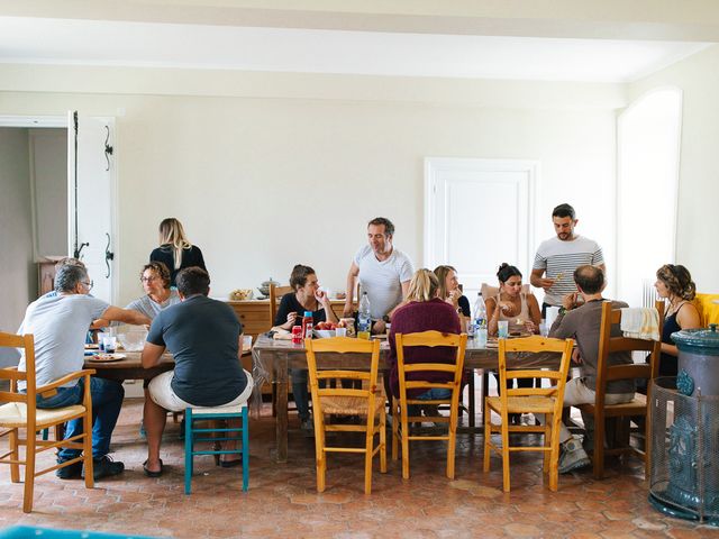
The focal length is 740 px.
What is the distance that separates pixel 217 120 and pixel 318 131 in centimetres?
98

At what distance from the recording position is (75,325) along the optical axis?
421 cm

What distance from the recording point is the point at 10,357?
7562 millimetres

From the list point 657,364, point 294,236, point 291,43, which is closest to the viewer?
point 657,364

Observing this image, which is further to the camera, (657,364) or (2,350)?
(2,350)

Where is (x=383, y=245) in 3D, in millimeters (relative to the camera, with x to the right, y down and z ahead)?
(181, -181, 5594)

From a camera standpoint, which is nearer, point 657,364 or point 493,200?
point 657,364

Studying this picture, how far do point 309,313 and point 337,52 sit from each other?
8.91 feet

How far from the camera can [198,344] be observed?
412cm

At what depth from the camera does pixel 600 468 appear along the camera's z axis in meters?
4.42

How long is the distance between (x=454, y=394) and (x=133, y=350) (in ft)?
6.75

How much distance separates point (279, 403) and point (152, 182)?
3390mm

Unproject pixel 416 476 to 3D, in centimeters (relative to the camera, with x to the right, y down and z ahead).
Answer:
(34, 124, 446)

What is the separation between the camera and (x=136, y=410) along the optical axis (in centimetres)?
625

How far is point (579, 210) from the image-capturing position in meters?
7.69

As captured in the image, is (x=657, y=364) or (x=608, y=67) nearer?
(x=657, y=364)

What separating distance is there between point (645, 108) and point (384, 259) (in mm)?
3411

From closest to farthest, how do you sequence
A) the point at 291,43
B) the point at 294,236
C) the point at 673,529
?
1. the point at 673,529
2. the point at 291,43
3. the point at 294,236

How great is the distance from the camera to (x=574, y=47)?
630cm

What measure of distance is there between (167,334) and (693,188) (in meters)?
4.53

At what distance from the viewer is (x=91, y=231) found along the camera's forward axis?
271 inches

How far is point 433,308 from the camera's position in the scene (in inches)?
175

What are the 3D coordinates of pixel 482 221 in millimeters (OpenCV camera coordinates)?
(1260, -489, 7629)
